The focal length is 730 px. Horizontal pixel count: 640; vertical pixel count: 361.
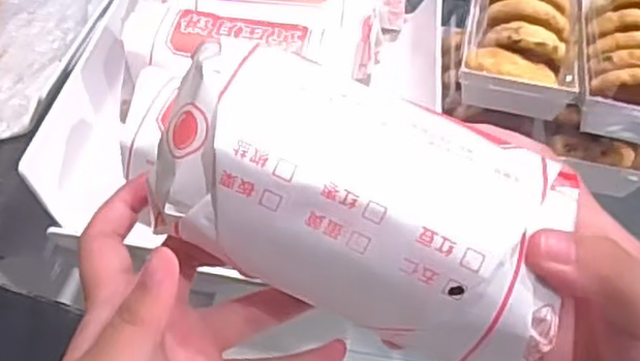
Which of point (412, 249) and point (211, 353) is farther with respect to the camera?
point (211, 353)

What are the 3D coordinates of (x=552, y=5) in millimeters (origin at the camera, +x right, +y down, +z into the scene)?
(163, -124, 529)

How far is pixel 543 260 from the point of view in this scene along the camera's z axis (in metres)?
0.25

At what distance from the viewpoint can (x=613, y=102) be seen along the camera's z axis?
1.590ft

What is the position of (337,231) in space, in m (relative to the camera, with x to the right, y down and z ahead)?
(0.006, 0.017, 0.249)

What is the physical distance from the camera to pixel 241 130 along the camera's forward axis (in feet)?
0.80

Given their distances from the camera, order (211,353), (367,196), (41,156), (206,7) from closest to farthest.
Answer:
(367,196) < (211,353) < (41,156) < (206,7)

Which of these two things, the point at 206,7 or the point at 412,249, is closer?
the point at 412,249

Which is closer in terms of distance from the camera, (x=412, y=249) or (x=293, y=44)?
(x=412, y=249)

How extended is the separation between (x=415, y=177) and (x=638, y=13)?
347 mm

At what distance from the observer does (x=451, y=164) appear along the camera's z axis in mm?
258

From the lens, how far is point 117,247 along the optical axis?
0.29m

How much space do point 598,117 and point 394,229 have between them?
0.30 m

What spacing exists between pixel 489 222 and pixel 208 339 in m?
0.13

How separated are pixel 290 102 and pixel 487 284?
0.294 feet

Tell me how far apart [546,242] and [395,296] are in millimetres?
53

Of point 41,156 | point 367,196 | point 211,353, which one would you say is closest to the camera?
point 367,196

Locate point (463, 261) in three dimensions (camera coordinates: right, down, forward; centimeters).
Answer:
(4.7, 2.6, 24.7)

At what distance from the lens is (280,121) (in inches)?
9.79

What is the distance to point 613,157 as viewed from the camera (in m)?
0.55

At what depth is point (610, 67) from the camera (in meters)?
0.49

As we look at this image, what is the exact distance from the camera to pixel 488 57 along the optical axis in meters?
0.50

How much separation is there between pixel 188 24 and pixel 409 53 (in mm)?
216
